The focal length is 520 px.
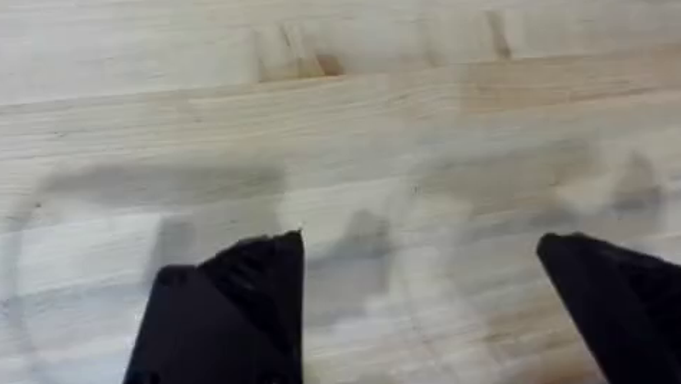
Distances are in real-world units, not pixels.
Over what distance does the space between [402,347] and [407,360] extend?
12mm

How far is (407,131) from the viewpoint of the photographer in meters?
0.465

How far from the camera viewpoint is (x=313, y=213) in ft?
1.434

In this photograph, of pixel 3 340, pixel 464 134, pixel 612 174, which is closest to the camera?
pixel 3 340

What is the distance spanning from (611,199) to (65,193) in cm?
49.3

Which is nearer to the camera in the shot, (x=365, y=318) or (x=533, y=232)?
(x=365, y=318)

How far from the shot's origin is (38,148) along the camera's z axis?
0.373 m

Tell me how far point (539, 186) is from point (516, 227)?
0.046 metres

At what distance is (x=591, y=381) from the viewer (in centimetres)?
51.9

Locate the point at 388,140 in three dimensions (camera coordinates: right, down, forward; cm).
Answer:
(4.1, -4.5, 45.9)

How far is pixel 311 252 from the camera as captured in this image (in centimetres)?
43.4

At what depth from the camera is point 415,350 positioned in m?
0.463

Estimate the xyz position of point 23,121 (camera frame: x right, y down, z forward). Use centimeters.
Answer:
(-23.3, -5.2, 37.1)

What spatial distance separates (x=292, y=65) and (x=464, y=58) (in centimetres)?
16.0

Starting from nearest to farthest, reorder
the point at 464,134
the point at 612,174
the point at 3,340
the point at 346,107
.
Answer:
1. the point at 3,340
2. the point at 346,107
3. the point at 464,134
4. the point at 612,174

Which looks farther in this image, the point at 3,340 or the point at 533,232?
the point at 533,232

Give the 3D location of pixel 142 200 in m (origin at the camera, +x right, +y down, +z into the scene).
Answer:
(-0.153, 0.007, 0.395)

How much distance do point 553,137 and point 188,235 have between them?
348 mm

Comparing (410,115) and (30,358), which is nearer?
(30,358)

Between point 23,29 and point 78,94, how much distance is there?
59 millimetres

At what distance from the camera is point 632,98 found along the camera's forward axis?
0.541 meters

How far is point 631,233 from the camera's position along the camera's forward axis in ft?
1.761

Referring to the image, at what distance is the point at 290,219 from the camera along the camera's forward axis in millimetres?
431
